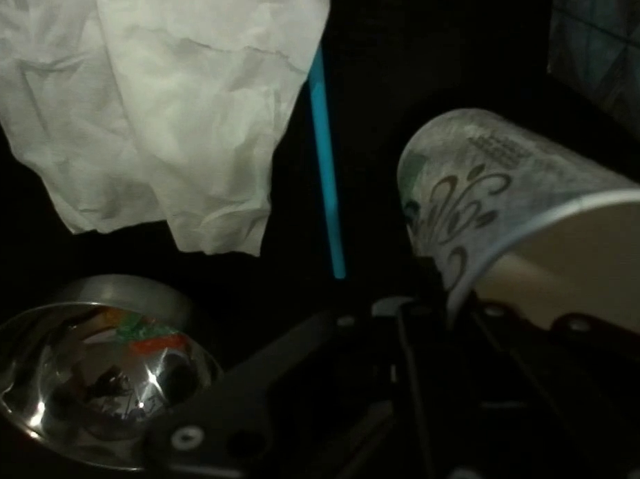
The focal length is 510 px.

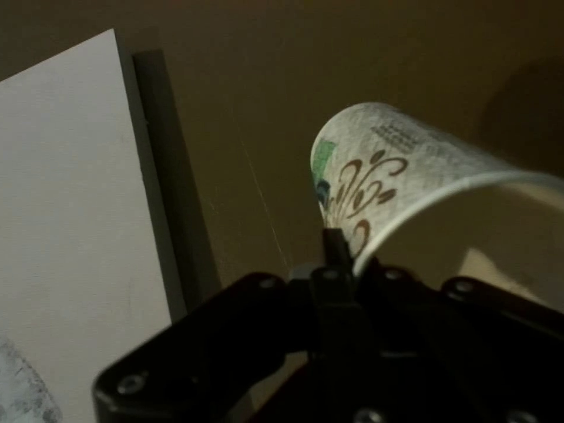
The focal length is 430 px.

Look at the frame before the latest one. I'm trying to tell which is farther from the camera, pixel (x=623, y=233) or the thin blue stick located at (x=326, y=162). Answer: The thin blue stick located at (x=326, y=162) is deeper.
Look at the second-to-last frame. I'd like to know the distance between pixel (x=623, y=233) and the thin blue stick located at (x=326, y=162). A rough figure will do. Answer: Around 13 cm.
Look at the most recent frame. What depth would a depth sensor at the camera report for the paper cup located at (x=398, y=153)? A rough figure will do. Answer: The camera is 16 cm from the paper cup located at (x=398, y=153).
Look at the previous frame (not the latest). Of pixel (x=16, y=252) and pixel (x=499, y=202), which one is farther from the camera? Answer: Farther: pixel (x=16, y=252)
